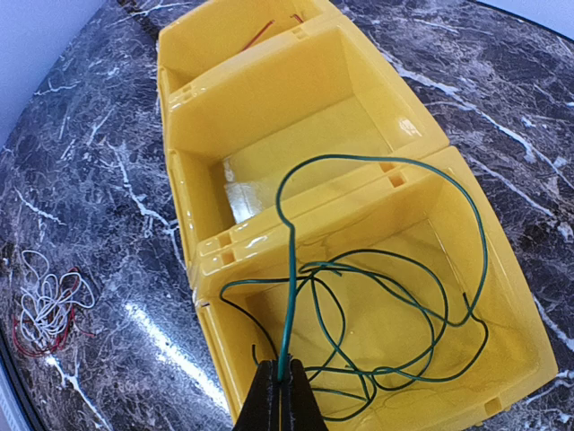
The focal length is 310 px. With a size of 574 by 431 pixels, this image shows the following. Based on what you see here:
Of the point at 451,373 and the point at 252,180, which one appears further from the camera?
the point at 252,180

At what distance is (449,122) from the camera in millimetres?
210

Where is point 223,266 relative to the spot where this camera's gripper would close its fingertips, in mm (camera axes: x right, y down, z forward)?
(-27, -28, 54)

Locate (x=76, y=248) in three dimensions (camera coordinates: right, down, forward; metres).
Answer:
(-0.242, 0.038, 0.313)

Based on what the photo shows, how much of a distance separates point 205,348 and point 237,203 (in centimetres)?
11.9

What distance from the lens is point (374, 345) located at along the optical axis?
0.181m

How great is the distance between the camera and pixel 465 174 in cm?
12.1

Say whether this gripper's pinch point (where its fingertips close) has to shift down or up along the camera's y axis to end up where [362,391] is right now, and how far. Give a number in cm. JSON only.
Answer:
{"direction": "down", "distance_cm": 6.2}

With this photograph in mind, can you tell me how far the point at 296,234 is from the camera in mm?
140

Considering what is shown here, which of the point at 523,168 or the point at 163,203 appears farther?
the point at 163,203

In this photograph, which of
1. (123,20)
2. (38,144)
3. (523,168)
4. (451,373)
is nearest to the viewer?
(451,373)

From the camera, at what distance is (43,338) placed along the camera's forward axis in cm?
29.6

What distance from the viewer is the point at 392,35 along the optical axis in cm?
25.3

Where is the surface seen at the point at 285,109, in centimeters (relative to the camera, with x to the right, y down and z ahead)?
(0.5, -8.4, 23.1)

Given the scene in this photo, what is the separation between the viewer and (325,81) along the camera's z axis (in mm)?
216

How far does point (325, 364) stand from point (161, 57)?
0.313 meters

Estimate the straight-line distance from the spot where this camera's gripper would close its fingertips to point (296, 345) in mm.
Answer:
112

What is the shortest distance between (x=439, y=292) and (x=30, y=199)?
0.574 metres

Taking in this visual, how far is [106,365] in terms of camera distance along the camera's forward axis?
250 millimetres

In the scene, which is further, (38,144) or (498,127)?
(38,144)

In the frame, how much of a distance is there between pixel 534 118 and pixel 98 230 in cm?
44.3

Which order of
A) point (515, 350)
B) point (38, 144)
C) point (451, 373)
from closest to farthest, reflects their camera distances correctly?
point (515, 350) < point (451, 373) < point (38, 144)

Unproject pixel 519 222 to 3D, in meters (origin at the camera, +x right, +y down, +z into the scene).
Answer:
(0.170, 0.004, 0.171)

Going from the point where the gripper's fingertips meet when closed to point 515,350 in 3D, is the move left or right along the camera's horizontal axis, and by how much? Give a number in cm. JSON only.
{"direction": "right", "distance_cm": 10.8}

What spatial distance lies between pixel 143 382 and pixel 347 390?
18.0 centimetres

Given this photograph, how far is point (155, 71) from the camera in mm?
362

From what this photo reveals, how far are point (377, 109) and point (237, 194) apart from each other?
128mm
